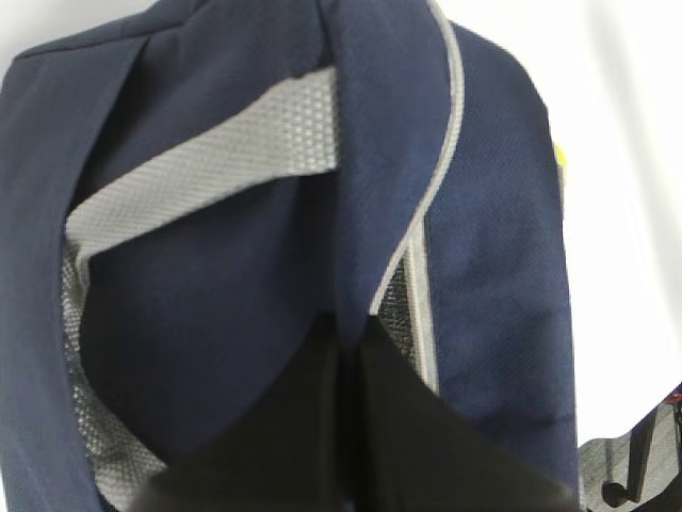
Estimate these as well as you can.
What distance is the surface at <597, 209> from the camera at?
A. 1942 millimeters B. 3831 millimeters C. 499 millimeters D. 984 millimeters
C. 499 millimeters
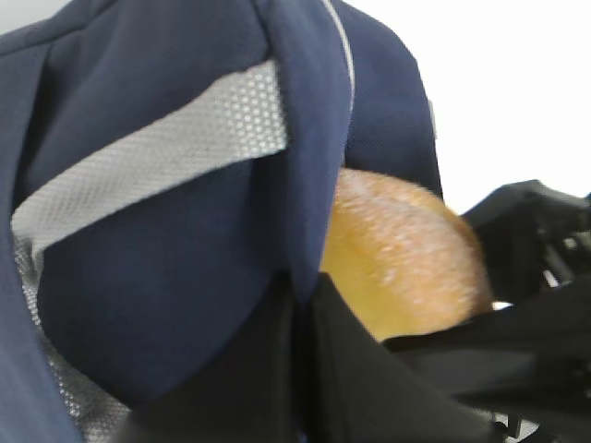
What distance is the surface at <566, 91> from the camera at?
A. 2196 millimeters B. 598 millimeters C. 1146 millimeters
B. 598 millimeters
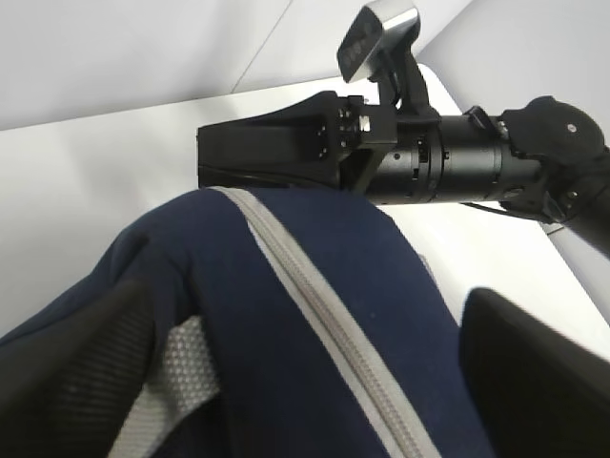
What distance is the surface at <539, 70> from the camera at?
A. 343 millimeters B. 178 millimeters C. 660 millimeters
C. 660 millimeters
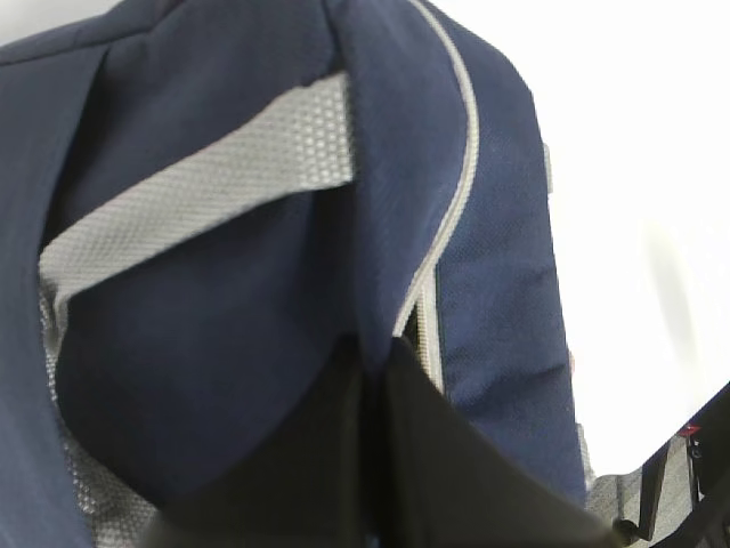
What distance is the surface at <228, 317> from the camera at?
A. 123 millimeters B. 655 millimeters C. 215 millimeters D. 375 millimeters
A. 123 millimeters
